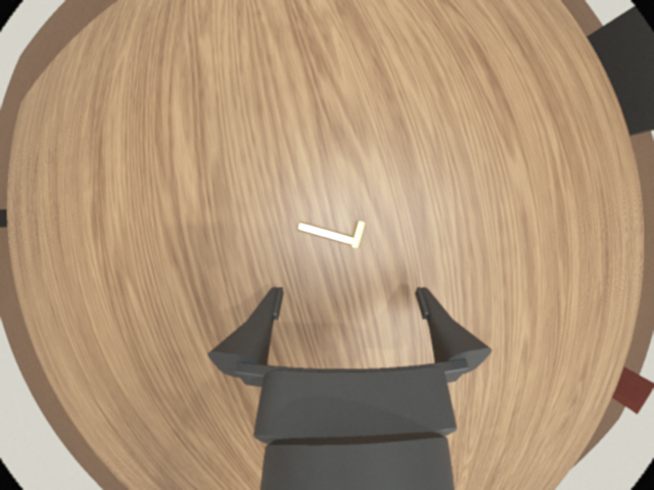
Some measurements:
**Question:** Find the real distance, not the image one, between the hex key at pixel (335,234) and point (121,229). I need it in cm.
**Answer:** 18.0 cm

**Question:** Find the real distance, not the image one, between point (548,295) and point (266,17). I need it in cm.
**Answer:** 36.0 cm

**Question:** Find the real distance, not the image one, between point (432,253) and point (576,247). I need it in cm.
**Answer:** 18.7 cm

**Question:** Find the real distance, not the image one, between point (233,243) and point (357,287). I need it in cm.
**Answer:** 8.8 cm

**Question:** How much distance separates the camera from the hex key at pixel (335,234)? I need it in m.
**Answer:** 0.149 m

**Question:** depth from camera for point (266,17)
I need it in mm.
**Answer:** 140 mm

